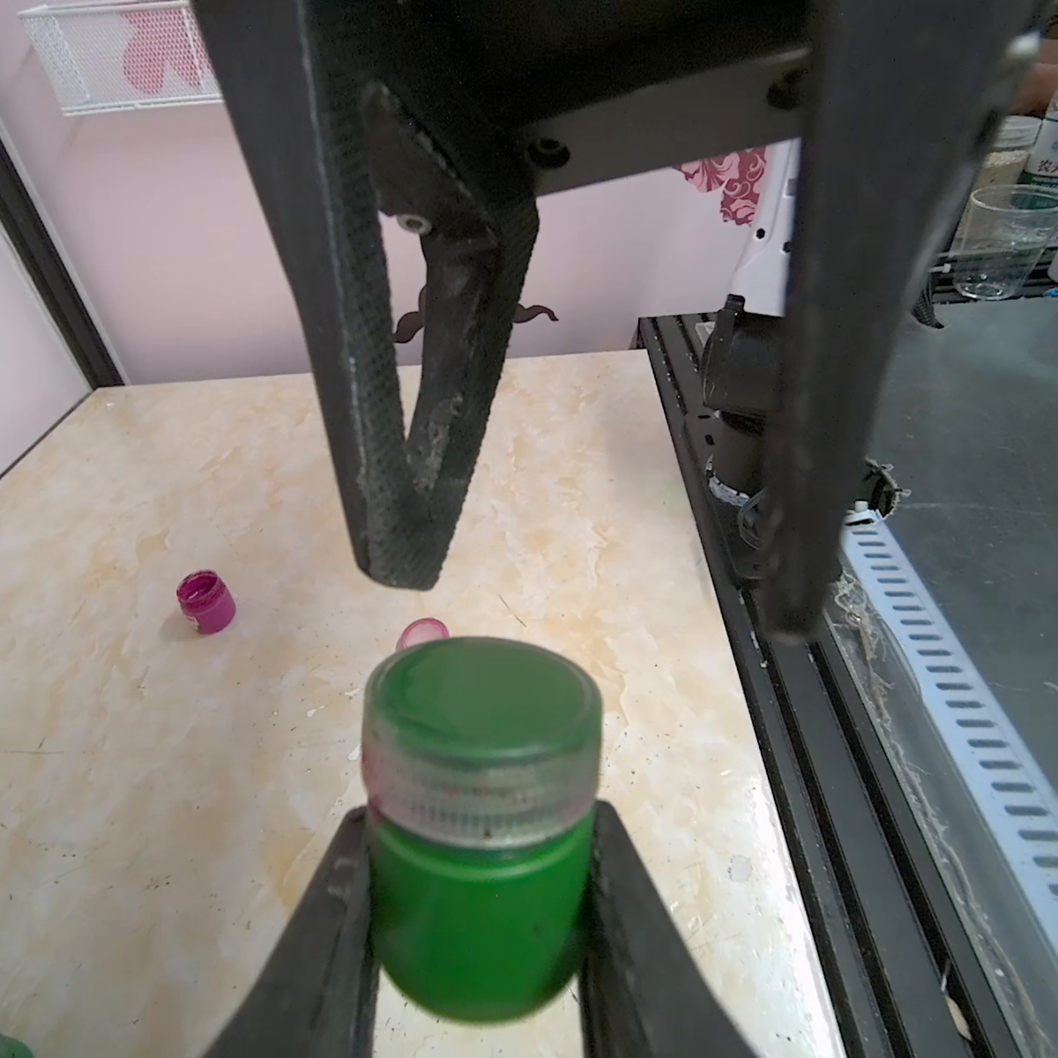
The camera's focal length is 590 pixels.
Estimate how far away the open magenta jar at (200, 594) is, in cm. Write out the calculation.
Actual size ≈ 4.6 cm
Edge pixels: (189, 575), (222, 630)
Apparent size = √((222 - 189)² + (630 - 575)²) = 64 px
Depth = focal length · actual size / apparent size = 590 · 4.6 / 64 = 42.4 cm
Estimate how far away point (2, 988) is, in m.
0.29
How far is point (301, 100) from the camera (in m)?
0.07
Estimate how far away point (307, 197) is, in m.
0.07
